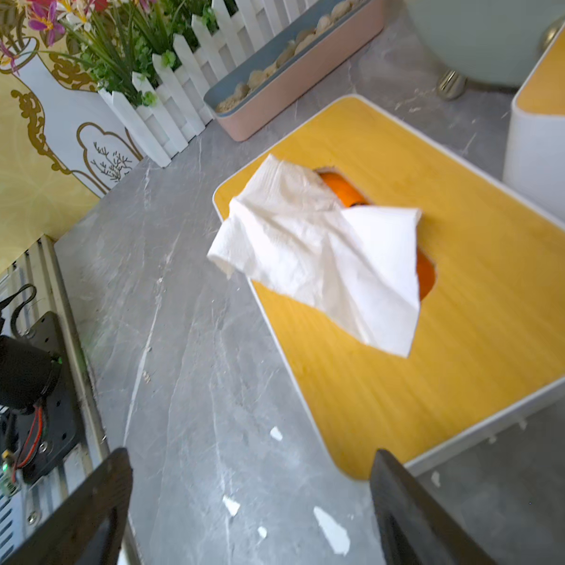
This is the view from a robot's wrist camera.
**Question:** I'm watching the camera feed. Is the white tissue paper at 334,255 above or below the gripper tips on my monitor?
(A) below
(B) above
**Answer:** B

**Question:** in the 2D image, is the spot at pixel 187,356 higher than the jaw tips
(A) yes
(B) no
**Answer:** A

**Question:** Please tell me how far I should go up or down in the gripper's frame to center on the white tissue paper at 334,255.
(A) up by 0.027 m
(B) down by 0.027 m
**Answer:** A

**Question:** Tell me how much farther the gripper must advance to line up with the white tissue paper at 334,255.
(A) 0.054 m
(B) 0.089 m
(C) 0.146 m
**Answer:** B

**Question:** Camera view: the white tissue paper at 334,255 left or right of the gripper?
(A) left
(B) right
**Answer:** B

